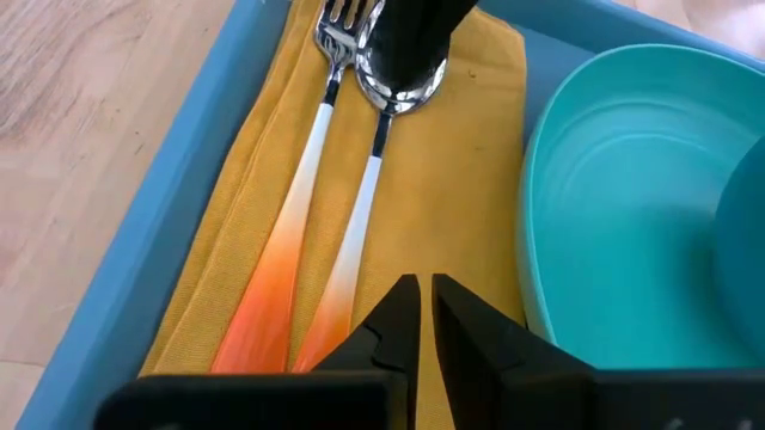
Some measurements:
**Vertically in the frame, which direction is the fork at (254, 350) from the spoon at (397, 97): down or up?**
down

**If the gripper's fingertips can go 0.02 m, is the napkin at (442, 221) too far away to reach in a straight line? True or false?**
true

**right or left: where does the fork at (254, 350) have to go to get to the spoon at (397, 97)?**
right

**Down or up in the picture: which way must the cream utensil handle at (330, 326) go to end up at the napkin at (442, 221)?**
up

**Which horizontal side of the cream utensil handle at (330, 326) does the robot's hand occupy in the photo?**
right

